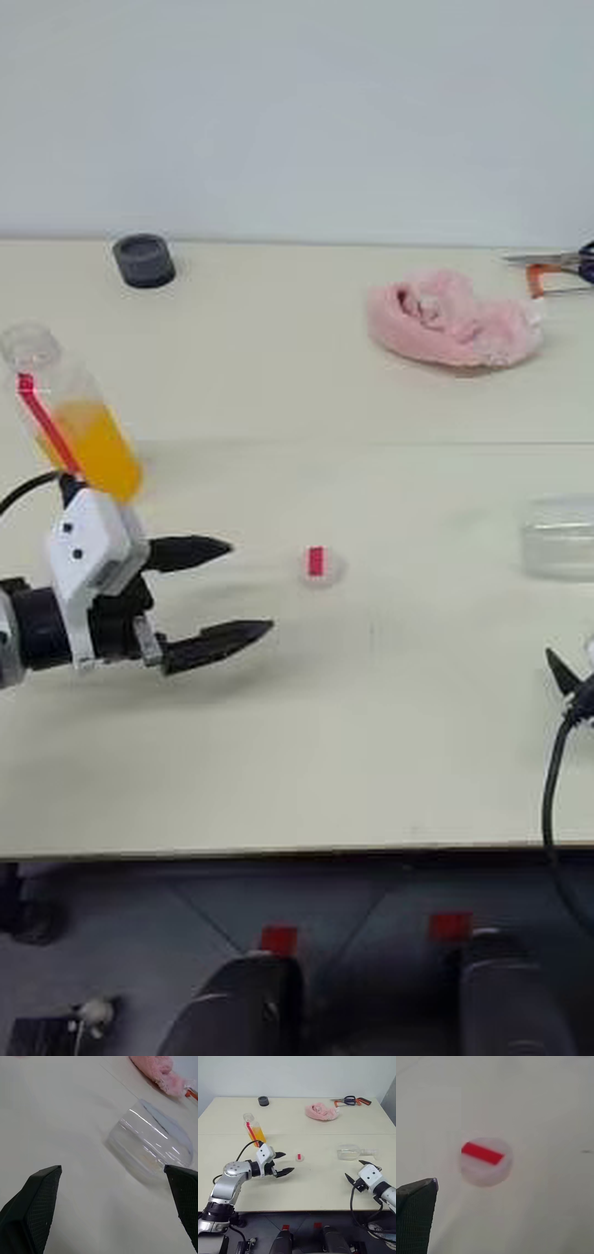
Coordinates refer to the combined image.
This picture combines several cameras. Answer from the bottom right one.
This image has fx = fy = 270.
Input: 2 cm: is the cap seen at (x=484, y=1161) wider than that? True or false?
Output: true
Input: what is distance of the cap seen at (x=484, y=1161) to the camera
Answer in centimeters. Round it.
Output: roughly 17 cm
